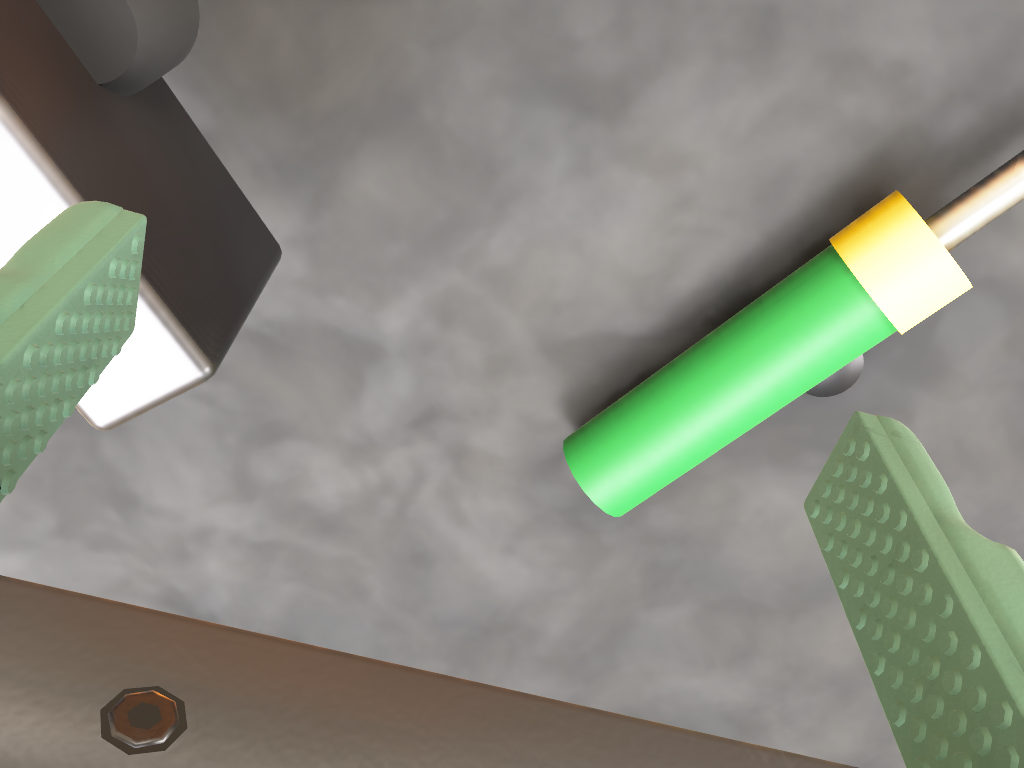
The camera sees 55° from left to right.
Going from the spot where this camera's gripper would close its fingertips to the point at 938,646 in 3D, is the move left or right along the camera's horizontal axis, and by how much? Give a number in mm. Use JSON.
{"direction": "right", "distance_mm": 53}

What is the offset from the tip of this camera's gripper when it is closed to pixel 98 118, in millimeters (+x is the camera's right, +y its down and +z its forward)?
(-72, -45, 22)

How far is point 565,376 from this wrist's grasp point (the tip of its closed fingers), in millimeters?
136

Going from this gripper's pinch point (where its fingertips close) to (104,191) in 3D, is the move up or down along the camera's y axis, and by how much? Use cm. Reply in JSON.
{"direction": "up", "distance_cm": 3.1}

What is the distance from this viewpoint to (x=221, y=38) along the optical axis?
24.2 centimetres

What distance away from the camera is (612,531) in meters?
0.32

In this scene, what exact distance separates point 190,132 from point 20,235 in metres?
0.06

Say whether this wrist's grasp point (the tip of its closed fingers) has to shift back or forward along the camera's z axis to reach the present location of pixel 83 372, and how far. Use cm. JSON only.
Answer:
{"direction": "back", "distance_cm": 2.4}

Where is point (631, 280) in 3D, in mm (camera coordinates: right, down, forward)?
(33, -29, 272)

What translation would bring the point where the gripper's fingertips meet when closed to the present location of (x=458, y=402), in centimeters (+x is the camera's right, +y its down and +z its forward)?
(-1.4, 0.8, 14.0)

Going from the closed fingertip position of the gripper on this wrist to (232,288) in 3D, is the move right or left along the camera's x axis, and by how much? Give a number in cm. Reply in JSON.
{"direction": "left", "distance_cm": 5.4}

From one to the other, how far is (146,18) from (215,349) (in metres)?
0.06

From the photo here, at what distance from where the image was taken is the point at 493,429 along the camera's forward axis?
297 mm

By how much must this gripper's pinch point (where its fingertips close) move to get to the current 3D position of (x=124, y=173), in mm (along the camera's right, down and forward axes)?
(-67, -36, 23)

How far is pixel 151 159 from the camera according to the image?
18.6 centimetres

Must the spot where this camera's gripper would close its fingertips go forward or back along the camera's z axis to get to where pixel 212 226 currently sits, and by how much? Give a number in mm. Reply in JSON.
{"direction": "forward", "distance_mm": 45}

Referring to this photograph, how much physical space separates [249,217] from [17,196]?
0.06m

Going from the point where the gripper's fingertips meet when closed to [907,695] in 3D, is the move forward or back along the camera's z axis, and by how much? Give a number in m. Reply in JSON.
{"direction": "back", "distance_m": 0.032}

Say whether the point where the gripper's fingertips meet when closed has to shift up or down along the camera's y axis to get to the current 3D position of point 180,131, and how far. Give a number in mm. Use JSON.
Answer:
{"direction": "up", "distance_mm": 50}

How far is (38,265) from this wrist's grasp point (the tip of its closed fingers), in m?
0.07
